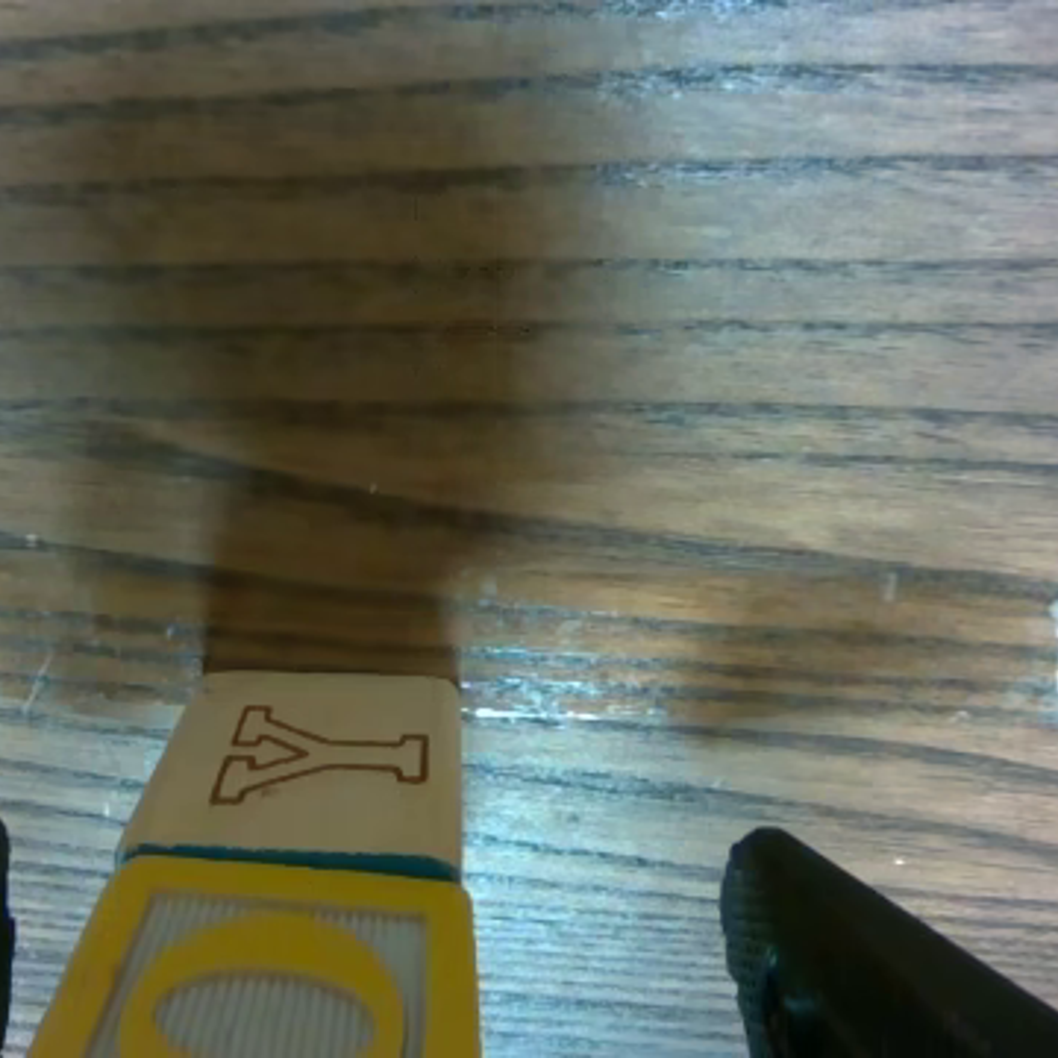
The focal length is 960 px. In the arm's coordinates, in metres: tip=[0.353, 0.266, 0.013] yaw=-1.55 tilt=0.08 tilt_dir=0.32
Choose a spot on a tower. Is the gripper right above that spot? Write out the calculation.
Tower: pixel (298, 883)
Spot straight below the gripper: (398, 766)
Error right in the picture ≈ -0.008 m
Error up in the picture ≈ 0.011 m (as if seen from straight overhead; perspective puts the point's pixel below the landing spot)
Picture right, in the arm's axes = (cos(yaw), sin(yaw)) = (cos(-1.55), sin(-1.55)) = (0.021, -1.000)
Picture up, in the arm's axes = (-sin(yaw), cos(yaw)) = (1.000, 0.021)
Move = error right × picture right + error up × picture up = -0.008 × (0.021, -1.000) + 0.011 × (1.000, 0.021) = (0.011, 0.008) m
Target = tip + move = (0.353, 0.266) + (0.011, 0.008) = (0.364, 0.274) m
Length of the move = √(0.011² + 0.008²) = 0.014 m
Lined up (within 0.02 m)? 0.014 < 0.02, so yes
